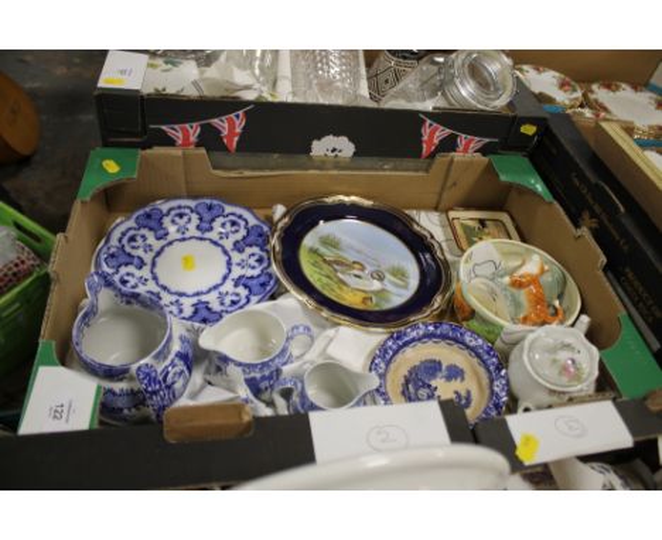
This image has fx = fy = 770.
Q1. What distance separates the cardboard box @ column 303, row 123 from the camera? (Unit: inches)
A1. I'd say 40.6 inches.

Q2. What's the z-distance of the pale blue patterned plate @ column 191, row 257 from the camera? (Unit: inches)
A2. About 40.0 inches.

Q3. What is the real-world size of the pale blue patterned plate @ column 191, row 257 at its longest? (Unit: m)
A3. Best guess, 0.226 metres.

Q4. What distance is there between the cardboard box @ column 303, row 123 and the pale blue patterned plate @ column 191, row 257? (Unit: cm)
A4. Close to 23.3 centimetres.

